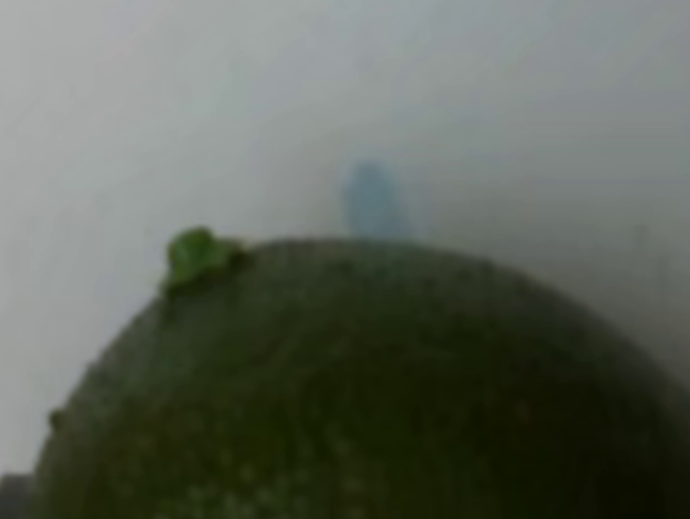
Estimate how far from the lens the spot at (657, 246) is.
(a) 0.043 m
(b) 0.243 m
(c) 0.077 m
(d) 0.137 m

d

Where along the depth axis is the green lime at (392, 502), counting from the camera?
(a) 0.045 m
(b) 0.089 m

b

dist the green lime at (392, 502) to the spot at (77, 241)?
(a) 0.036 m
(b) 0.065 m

b

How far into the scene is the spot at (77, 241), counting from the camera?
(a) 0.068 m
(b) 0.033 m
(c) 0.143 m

c

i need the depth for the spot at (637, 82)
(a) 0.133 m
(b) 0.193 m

a

